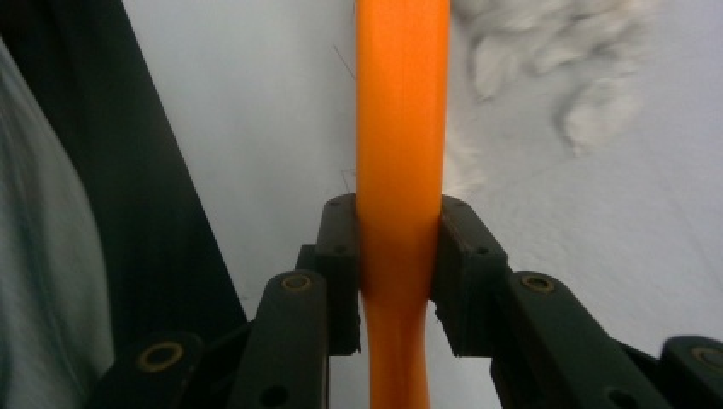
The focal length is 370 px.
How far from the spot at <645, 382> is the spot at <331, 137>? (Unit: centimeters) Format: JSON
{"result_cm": 15.1}
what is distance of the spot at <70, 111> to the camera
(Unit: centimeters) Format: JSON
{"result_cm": 26.5}
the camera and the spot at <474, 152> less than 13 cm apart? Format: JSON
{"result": false}
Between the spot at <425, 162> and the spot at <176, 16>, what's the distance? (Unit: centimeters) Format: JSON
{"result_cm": 17.9}
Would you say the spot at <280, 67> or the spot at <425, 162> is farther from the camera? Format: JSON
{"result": "spot at <280, 67>"}
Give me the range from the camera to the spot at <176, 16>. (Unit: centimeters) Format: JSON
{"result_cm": 19.5}
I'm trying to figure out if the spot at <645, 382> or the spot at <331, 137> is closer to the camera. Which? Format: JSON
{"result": "spot at <645, 382>"}
